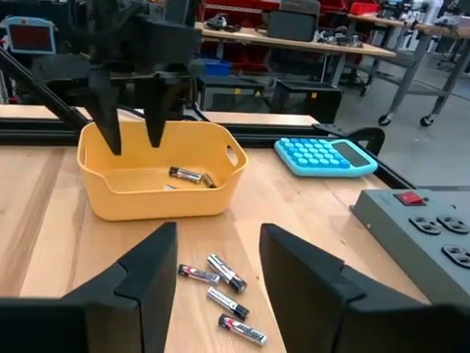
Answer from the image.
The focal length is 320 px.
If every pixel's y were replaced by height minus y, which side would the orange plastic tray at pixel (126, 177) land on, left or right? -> Left
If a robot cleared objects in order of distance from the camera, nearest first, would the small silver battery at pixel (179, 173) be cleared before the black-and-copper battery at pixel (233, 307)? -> No
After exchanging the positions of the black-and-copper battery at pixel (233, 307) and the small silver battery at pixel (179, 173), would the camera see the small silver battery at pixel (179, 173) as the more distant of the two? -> No
